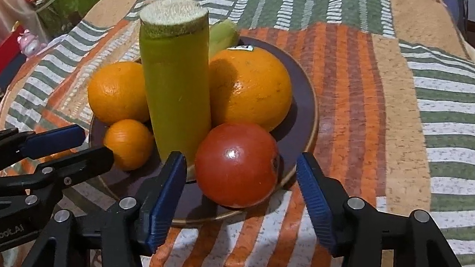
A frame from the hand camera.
- Which half of the photo, right or left, would you crop off to keep the part of the patchwork striped cloth at (417, 130)?
[1] right
[2] left
- 2
- Where would you grab the patchwork striped cloth at (417, 130), its left or right side, to pull it out toward the nearest side edge of the image?
[1] right
[2] left
- 1
